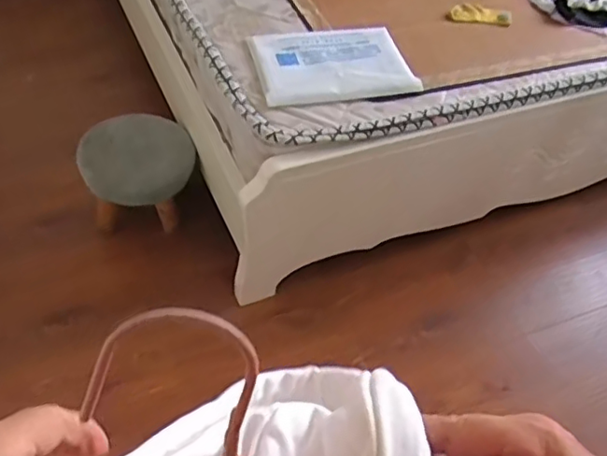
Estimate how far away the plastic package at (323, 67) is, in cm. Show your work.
Opposite edges: (256, 73), (405, 62)
Physical size ≈ 31.0 cm
Size in the image = √((405 - 256)² + (73 - 62)²) = 149 px
Focal length ≈ 590 px
Depth = focal length · physical size / size in the image = 590 · 31.0 / 149 = 122.8 cm
